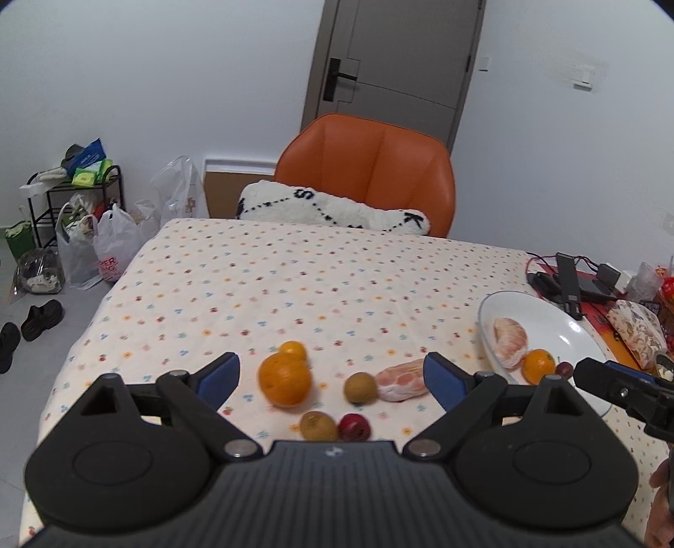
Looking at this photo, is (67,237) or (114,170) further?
(114,170)

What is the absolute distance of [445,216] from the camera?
0.715m

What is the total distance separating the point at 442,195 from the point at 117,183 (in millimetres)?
1655

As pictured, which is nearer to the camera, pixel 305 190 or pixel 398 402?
pixel 398 402

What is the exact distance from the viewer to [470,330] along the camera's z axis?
0.346m

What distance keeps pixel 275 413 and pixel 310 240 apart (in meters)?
0.289

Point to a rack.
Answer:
(78, 186)

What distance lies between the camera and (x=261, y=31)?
3.765ft

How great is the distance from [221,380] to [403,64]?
1755 millimetres

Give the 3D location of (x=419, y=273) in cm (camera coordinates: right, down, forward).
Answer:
(12.3, -1.2, 43.6)

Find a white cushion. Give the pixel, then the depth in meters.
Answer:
(333, 209), 0.742 meters

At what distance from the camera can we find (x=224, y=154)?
4.940ft

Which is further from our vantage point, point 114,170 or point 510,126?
point 114,170

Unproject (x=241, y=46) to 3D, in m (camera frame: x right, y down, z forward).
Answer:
(-0.451, -1.161, 1.175)

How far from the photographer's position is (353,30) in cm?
119.6

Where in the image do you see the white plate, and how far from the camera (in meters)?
[548, 321], 0.350 meters

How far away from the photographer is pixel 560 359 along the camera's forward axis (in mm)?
313

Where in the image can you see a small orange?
(294, 350)

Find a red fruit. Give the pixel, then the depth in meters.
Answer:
(355, 427), 0.204 meters

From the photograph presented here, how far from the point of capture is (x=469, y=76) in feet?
4.545

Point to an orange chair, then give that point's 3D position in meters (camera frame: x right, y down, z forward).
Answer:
[367,169], at (0.092, -0.305, 0.811)

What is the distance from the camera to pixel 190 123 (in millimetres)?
1360

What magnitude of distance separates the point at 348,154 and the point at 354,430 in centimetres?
74.2
